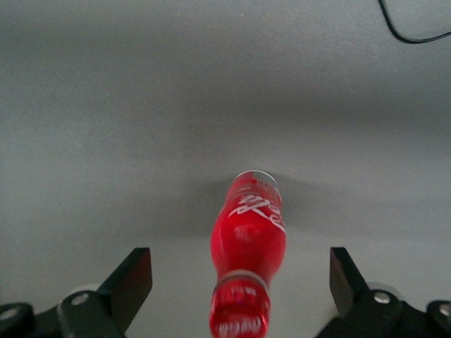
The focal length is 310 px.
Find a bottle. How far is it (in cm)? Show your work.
Location: (247, 239)
Edge pixels: (211, 253), (283, 255)
Size in pixels = √((283 − 211)² + (255 − 253)²) = 72 px
Real size ≈ 4.4 cm
Depth = focal length × real size / size in pixels = 310 × 4.4 / 72 = 18.9 cm
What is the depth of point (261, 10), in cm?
28.1
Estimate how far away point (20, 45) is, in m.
0.289
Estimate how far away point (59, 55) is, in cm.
29.0
